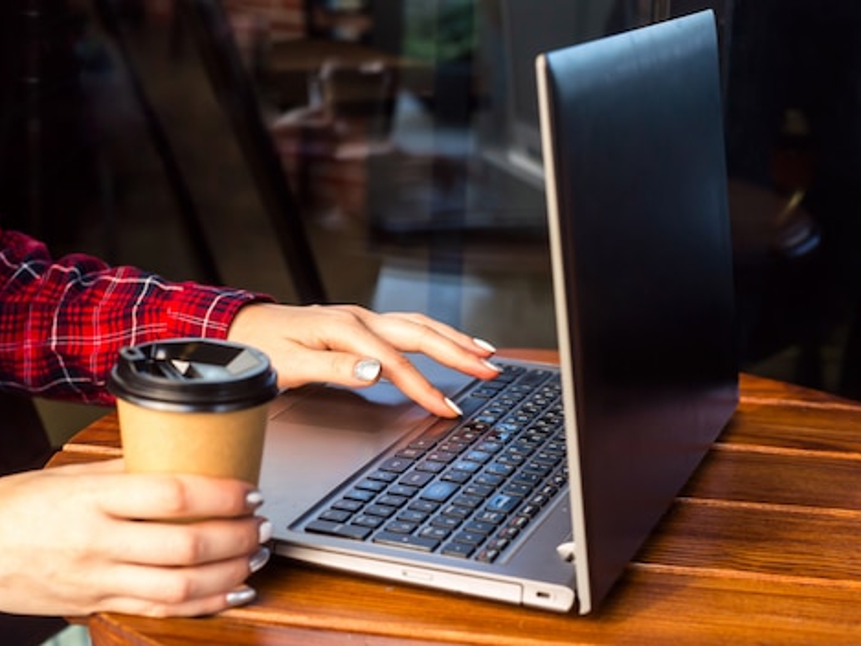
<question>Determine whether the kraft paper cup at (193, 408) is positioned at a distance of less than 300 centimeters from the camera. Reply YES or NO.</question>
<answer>YES.</answer>
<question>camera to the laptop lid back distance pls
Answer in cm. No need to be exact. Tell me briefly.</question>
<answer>The laptop lid back sits about 124 centimeters away.</answer>
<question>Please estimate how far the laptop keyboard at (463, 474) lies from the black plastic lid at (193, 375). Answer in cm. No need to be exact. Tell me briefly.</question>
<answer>Around 24 centimeters, point to point.</answer>
